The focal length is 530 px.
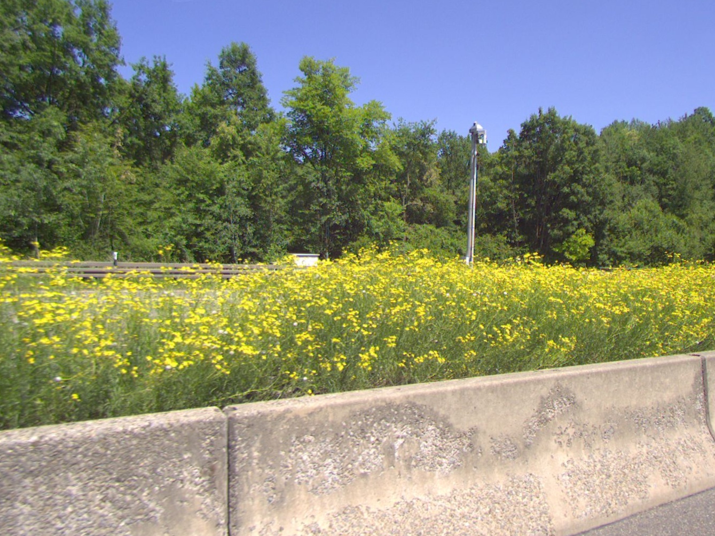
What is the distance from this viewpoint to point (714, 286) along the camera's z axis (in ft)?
15.7

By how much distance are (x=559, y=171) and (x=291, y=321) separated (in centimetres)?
3646

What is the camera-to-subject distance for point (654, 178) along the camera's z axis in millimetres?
73981

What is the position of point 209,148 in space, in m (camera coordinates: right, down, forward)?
(-9.81, -7.60, 35.00)

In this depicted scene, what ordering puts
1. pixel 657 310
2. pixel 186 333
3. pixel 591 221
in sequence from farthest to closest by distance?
pixel 591 221, pixel 657 310, pixel 186 333

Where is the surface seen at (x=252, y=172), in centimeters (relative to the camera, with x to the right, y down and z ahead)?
(-610, -539, 3089)

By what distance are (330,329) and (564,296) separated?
1754 mm

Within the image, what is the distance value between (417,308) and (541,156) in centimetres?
4279

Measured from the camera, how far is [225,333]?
265 cm

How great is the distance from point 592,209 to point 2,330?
3919cm

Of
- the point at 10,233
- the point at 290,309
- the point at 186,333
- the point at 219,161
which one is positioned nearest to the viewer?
the point at 186,333

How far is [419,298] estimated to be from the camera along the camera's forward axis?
11.0ft

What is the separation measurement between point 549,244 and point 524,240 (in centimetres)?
187

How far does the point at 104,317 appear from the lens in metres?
2.55

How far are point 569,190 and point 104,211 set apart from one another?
29.4 metres

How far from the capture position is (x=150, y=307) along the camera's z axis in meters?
2.67

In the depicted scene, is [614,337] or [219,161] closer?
[614,337]

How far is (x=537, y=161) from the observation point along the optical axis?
3927 cm

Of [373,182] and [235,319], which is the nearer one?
[235,319]

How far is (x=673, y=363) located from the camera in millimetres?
3696

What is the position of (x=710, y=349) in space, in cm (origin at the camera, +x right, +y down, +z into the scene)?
(272, 61, 398)

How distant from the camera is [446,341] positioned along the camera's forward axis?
331 centimetres

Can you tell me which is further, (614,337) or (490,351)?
(614,337)
